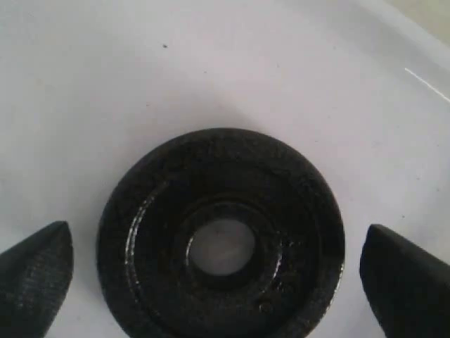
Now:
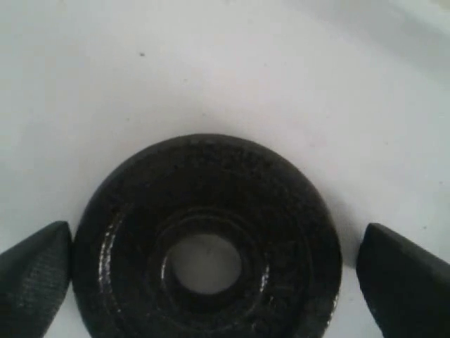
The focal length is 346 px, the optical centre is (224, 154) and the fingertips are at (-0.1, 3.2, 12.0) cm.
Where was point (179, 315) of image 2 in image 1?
[198, 293]
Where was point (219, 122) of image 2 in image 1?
[232, 116]
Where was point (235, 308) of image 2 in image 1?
[248, 289]
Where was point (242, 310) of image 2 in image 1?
[255, 291]
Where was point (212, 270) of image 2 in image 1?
[226, 253]
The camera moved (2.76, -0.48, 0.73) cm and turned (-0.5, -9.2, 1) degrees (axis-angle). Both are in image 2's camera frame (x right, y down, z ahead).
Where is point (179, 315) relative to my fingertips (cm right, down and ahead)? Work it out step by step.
In image 1: (198, 293)
Lens distortion: small
With the camera's turn undone = (198, 293) rotated by (0.5, 9.2, -1) degrees = (256, 290)
Parallax in x = 256 - 179 = 77 px
Pixels from centre = 256 - 224 = 32 px
Depth = (focal length × move right - pixels from centre × move ahead) / parallax = (346 × 2.76 - 32 × 0.73) / 77 = (954.96 - 23.36) / 77 = 931.6 / 77 = 12.1 cm
Right of the camera = (x - centre x) × depth / focal length = (179 - 224) × 12.1 / 346 = -1.6 cm
Down from the camera = (y - centre y) × depth / focal length = (315 - 154) × 12.1 / 346 = 5.6 cm
Offset = (right, down, depth) - fingertips = (-1.6, 5.6, 12.1) - (-0.1, 3.2, 12.0) = (-1.5, 2.4, 0.1) cm
Between the fingers? no
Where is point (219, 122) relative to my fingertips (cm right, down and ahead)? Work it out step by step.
In image 1: (232, 116)
Lens distortion: small
With the camera's turn undone = (232, 116) rotated by (0.5, 9.2, -1) degrees = (288, 112)
Parallax in x = 288 - 219 = 69 px
Pixels from centre = 288 - 224 = 64 px
Depth = (focal length × move right - pixels from centre × move ahead) / parallax = (346 × 2.76 - 64 × 0.73) / 69 = (954.96 - 46.72) / 69 = 908.24 / 69 = 13.2 cm
Right of the camera = (x - centre x) × depth / focal length = (219 - 224) × 13.2 / 346 = -0.2 cm
Down from the camera = (y - centre y) × depth / focal length = (122 - 154) × 13.2 / 346 = -1.2 cm
Offset = (right, down, depth) - fingertips = (-0.2, -1.2, 13.2) - (-0.1, 3.2, 12.0) = (-0.1, -4.4, 1.2) cm
Between the fingers? no
